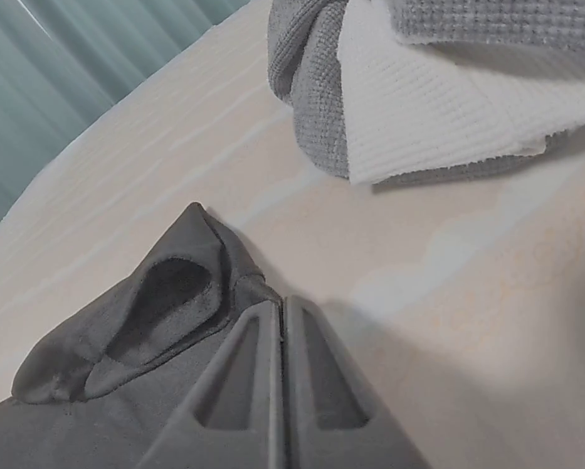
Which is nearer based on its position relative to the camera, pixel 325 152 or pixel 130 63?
pixel 325 152

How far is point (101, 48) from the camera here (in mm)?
1065

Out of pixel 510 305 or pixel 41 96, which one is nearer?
pixel 510 305

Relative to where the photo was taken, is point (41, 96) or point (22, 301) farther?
point (41, 96)

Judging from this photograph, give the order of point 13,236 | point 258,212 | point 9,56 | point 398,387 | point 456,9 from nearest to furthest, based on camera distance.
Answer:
point 456,9, point 398,387, point 258,212, point 13,236, point 9,56

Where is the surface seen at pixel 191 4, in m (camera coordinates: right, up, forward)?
(-0.397, 0.871, 1.006)

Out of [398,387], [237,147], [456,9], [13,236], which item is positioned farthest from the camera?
[13,236]

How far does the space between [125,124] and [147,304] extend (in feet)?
1.79

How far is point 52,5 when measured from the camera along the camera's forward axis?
0.89m

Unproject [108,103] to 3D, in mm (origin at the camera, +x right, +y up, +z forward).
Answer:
(-836, 546, 1245)

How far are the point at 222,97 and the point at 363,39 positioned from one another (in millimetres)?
230

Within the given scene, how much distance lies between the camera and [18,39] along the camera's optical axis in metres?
0.95

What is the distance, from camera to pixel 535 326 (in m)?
0.07

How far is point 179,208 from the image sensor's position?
20.8 centimetres

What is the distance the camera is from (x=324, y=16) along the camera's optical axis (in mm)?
140

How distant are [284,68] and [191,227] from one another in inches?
4.51

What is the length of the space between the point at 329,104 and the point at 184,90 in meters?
0.39

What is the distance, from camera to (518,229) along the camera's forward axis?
0.09 metres

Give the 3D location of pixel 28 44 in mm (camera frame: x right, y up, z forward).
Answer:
(-1165, 742, 977)

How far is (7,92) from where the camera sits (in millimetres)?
1111

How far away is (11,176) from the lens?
4.735 feet

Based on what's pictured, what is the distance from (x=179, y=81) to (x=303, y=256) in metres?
0.53

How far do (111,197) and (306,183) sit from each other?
24.9 cm
